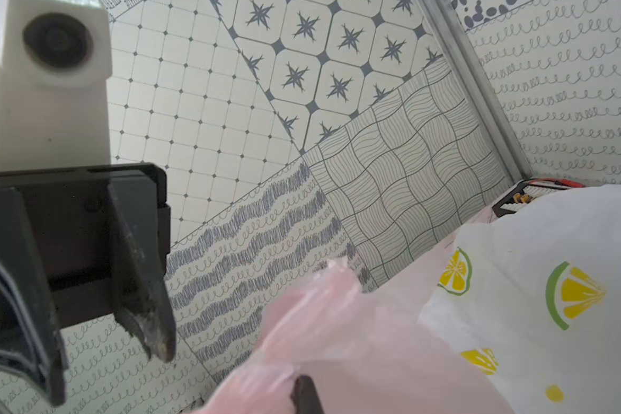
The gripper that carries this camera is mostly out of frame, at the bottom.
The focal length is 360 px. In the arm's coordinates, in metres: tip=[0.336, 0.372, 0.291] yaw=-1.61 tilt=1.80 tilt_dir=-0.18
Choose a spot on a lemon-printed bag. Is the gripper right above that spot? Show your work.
Lemon-printed bag: pixel (604, 312)
Where the gripper would land: (288, 397)
Offset right in the picture ≈ 0.207 m
Offset up in the picture ≈ 0.231 m
Picture right, in the arm's axes = (cos(yaw), sin(yaw)) = (cos(-1.61), sin(-1.61)) = (-0.039, -0.999)
Picture up, in the arm's axes = (-sin(yaw), cos(yaw)) = (0.999, -0.039)
Move = offset right * picture right + offset up * picture up = 0.207 * (-0.039, -0.999) + 0.231 * (0.999, -0.039) = (0.223, -0.216) m
New position = tip + move = (0.336, 0.372) + (0.223, -0.216) = (0.559, 0.156) m
Distance to move = sqrt(0.223^2 + (-0.216)^2) = 0.310 m
Lined up (within 0.02 m)? 0.310 >= 0.02, so no
